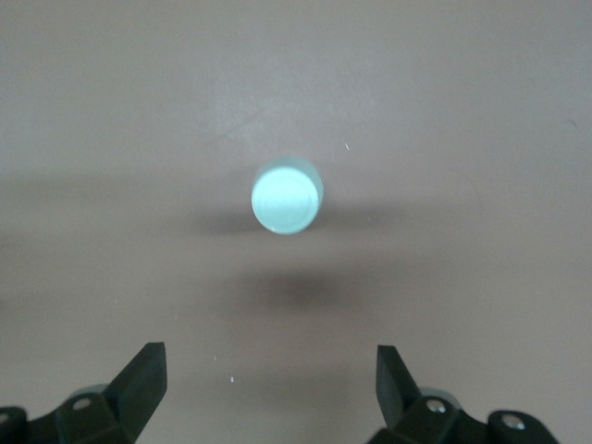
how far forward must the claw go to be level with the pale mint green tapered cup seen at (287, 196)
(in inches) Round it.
approximately 6 inches
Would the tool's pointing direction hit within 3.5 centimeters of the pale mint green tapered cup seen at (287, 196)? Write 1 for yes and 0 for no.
0
